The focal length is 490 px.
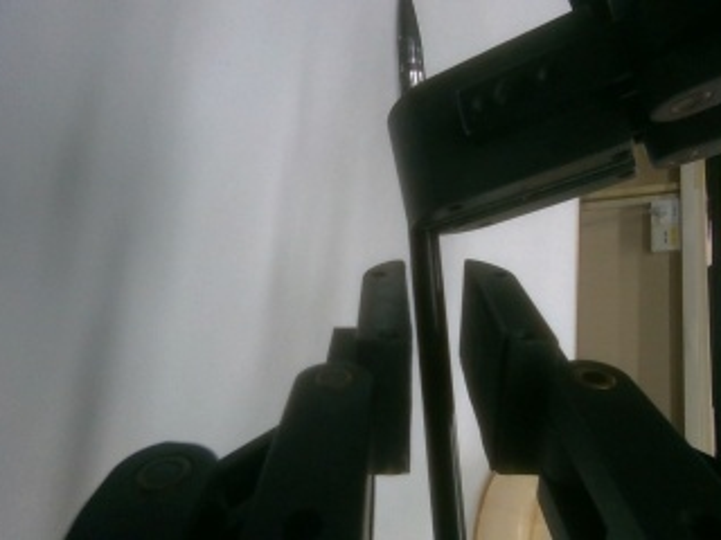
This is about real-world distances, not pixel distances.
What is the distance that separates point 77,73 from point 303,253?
0.279ft

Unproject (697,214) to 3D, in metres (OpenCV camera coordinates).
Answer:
(0.979, -0.161, 1.358)

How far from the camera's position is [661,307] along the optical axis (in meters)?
1.418

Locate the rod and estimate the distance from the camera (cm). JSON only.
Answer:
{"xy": [424, 304], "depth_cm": 8.4}

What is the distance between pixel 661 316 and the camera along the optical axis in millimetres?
1412

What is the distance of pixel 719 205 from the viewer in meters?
1.060

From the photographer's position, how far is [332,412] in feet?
0.211

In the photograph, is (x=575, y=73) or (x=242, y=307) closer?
(x=575, y=73)

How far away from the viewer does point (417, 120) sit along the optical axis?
0.086 m

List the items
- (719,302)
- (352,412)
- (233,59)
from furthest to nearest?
(719,302)
(233,59)
(352,412)

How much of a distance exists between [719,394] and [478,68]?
3.921 ft

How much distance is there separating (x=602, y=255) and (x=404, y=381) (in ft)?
5.522

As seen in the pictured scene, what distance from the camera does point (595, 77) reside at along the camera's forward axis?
2.80 inches

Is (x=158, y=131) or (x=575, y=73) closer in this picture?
(x=575, y=73)

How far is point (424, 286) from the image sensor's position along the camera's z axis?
8.3 cm

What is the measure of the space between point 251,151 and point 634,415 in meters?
0.135

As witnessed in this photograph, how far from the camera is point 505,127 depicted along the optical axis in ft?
0.258

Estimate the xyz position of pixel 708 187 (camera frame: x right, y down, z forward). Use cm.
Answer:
(82.1, -19.4, 110.0)
